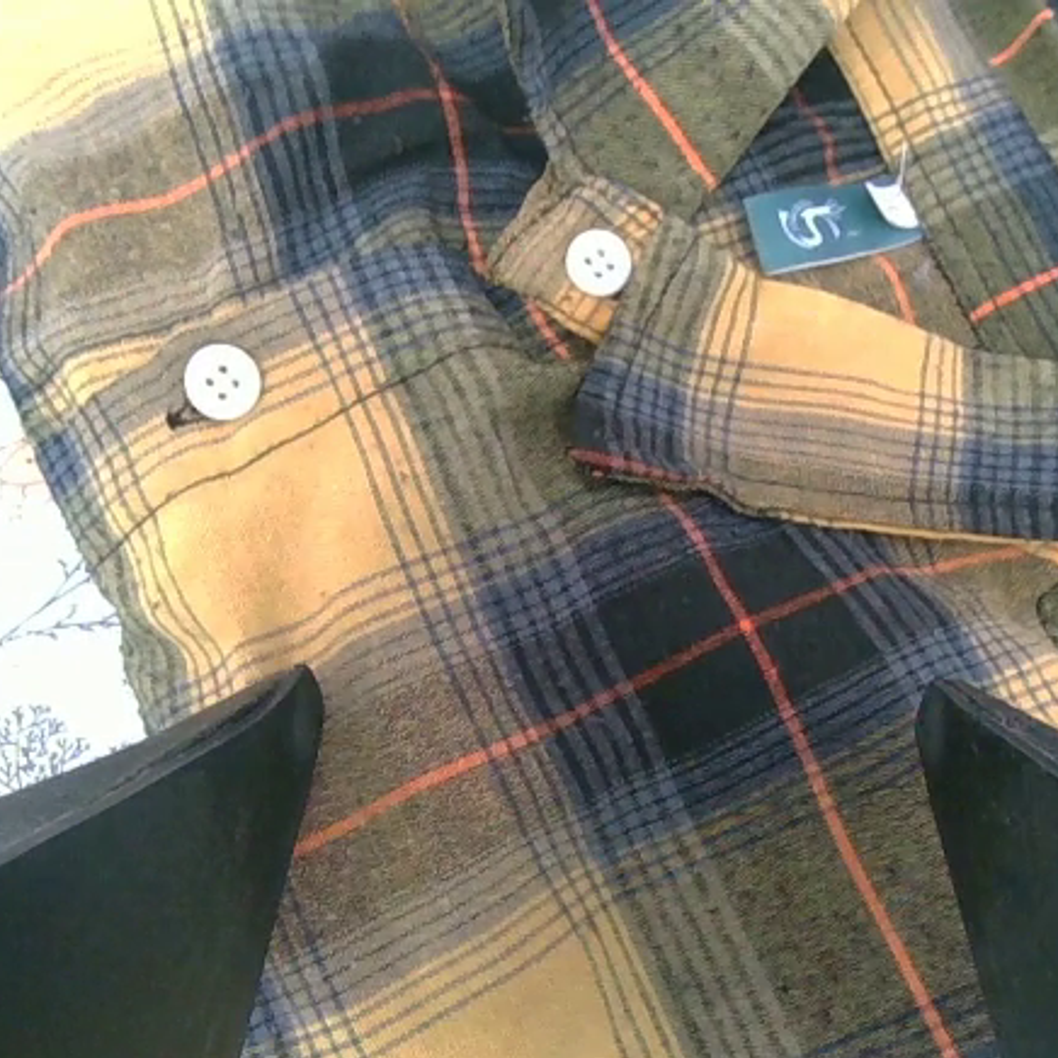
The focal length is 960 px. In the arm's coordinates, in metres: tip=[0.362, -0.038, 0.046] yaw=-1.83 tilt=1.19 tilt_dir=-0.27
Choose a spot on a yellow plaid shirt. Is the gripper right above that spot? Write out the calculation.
Yellow plaid shirt: at (697, 486)
Spot straight below the gripper: (616, 707)
Offset right in the image ≈ 0.014 m
Offset up in the image ≈ 0.039 m
Image right, in the arm's axes = (cos(yaw), sin(yaw)) = (cos(-1.83), sin(-1.83)) = (-0.256, -0.967)
Image up, in the arm's axes = (-sin(yaw), cos(yaw)) = (0.967, -0.256)
Move = offset right * image right + offset up * image up = 0.014 * (-0.256, -0.967) + 0.039 * (0.967, -0.256) = (0.034, -0.024) m
Goal = tip + move = (0.362, -0.038) + (0.034, -0.024) = (0.396, -0.062) m
Distance to move = sqrt(0.034^2 + (-0.024)^2) = 0.042 m
Lined up (within 0.02 m)? 0.042 >= 0.02, so no
